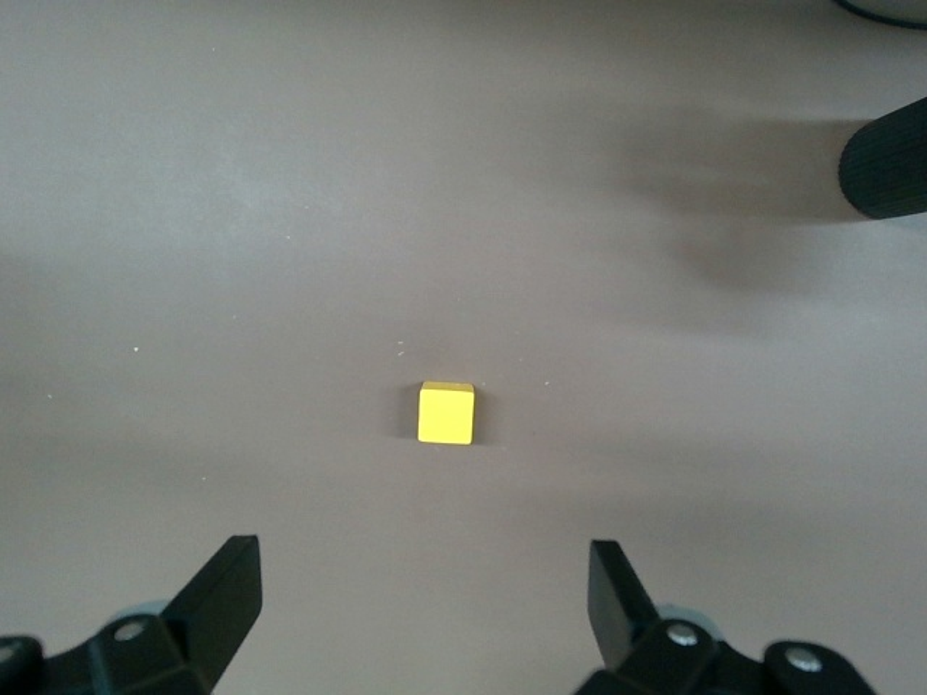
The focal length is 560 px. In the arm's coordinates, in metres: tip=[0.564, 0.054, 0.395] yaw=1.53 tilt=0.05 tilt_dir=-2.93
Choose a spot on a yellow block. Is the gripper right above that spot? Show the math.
Yellow block: at (445, 404)
Going straight down, the gripper lands at: (457, 384)
Error right in the picture ≈ -0.010 m
Error up in the picture ≈ -0.015 m
Picture right, in the arm's axes = (cos(yaw), sin(yaw)) = (cos(1.53), sin(1.53)) = (0.041, 0.999)
Picture up, in the arm's axes = (-sin(yaw), cos(yaw)) = (-0.999, 0.041)
Move = error right * picture right + error up * picture up = -0.010 * (0.041, 0.999) + (-0.015) * (-0.999, 0.041) = (0.015, -0.011) m
New position = tip + move = (0.564, 0.054) + (0.015, -0.011) = (0.579, 0.043) m
Length of the move = sqrt(0.015^2 + (-0.011)^2) = 0.019 m
Lined up (within 0.02 m)? 0.019 < 0.02, so yes
